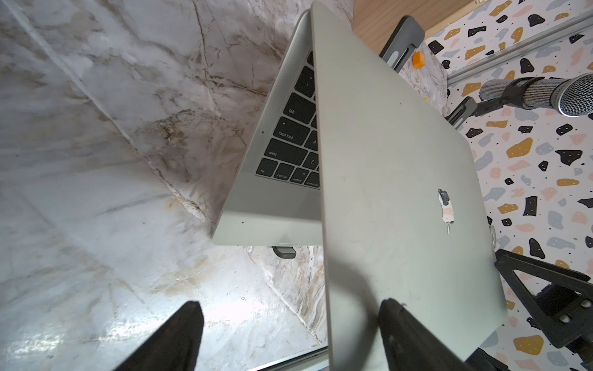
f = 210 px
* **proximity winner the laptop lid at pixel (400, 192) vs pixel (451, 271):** The laptop lid at pixel (400, 192)
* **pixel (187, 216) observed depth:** 22.1 centimetres
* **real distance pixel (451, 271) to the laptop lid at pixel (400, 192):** 8.3 centimetres
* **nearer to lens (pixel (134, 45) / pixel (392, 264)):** Pixel (392, 264)
